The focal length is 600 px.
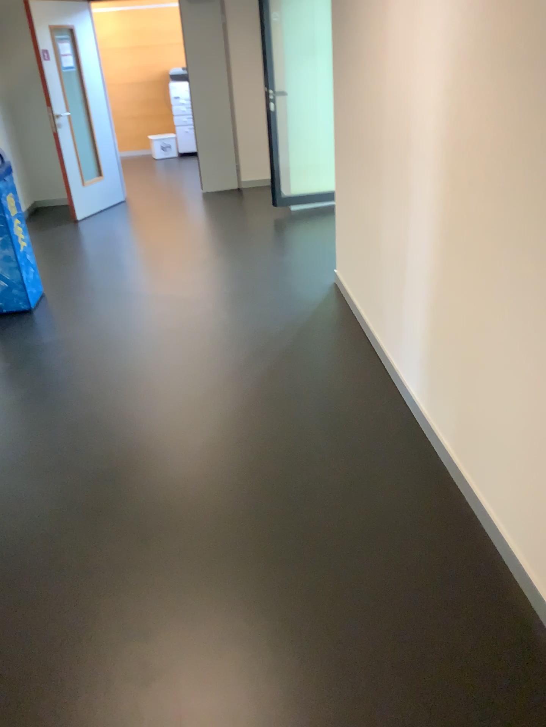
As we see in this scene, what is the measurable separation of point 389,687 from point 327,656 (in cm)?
18

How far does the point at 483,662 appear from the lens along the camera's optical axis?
63.7 inches

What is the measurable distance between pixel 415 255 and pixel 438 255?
0.25 meters

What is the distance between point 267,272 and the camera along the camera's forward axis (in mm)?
4367

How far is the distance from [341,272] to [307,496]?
1.95 m

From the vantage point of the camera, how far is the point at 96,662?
1699 millimetres

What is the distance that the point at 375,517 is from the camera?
213 centimetres

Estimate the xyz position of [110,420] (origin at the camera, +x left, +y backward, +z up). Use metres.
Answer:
(0.76, -2.80, -0.27)

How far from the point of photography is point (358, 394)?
2852 millimetres

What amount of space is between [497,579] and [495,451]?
39 cm

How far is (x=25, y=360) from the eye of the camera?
3428 mm

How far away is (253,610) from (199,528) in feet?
1.36

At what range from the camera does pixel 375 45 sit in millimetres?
2652

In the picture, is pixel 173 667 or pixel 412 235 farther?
pixel 412 235

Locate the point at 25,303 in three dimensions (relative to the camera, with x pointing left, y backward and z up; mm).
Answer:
(1643, -3990, 381)

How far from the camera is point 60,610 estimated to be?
187 cm

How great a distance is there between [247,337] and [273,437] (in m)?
0.99

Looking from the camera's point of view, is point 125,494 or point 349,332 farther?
point 349,332

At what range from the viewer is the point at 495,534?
194cm

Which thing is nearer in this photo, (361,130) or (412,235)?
(412,235)

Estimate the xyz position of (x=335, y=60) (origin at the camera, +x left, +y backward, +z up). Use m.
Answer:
(-0.35, -3.47, 1.74)

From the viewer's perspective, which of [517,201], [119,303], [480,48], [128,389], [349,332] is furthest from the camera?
[119,303]

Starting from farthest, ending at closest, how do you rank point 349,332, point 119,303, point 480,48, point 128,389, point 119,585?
point 119,303 > point 349,332 > point 128,389 > point 119,585 > point 480,48
